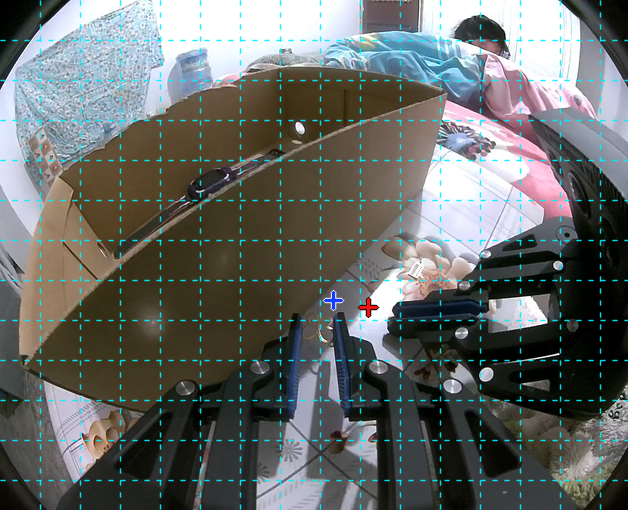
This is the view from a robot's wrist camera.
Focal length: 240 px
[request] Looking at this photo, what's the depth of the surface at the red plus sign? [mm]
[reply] ~161 mm
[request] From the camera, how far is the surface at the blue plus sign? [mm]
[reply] ~165 mm
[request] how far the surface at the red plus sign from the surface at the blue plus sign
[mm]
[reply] ~25 mm
